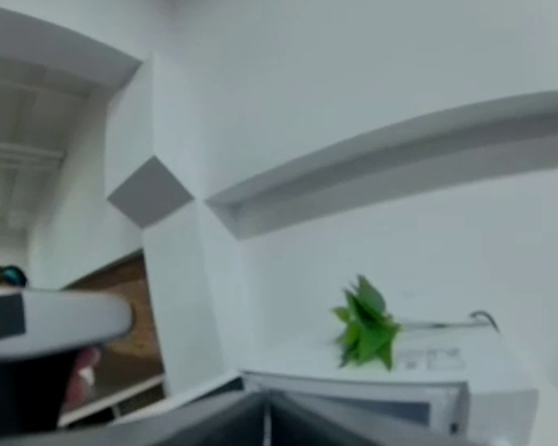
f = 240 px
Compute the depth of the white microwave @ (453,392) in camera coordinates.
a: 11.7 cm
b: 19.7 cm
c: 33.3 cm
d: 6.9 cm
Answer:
b
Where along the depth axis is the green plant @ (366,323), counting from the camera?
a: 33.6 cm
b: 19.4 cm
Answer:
a
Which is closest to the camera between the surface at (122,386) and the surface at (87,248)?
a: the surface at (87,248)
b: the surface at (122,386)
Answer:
b
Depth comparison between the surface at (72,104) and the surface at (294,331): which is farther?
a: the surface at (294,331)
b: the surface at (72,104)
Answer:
b
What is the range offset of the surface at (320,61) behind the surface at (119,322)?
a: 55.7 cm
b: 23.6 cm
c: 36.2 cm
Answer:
a
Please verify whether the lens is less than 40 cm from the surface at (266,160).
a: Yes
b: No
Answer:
b
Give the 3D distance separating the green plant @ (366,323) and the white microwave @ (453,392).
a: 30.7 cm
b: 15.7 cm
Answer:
b
